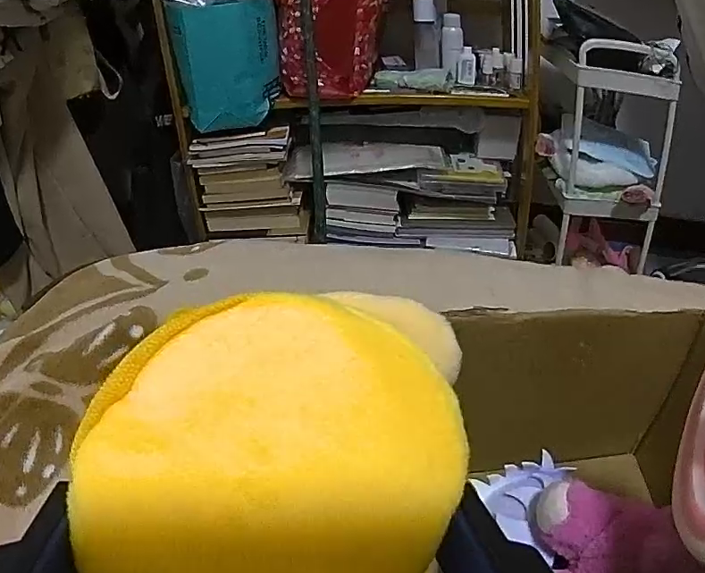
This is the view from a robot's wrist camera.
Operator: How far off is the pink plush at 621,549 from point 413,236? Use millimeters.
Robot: 990 mm
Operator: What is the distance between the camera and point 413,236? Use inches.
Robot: 45.0 in
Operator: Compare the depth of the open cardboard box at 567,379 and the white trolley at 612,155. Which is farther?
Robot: The white trolley
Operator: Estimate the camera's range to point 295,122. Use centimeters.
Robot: 104.0 cm
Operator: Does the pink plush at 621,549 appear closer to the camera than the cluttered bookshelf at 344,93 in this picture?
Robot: Yes
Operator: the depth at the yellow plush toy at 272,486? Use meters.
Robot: 0.087 m
